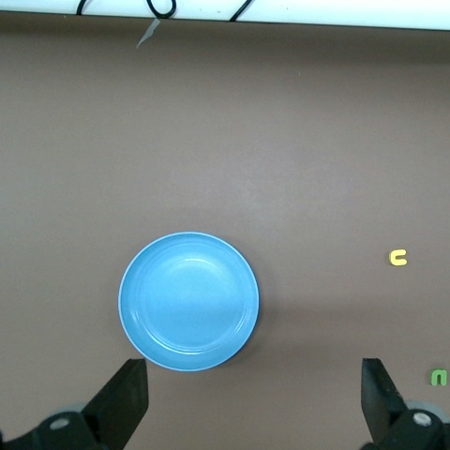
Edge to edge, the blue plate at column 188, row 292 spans 19.7cm.
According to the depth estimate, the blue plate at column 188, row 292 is 53.2cm from the camera.
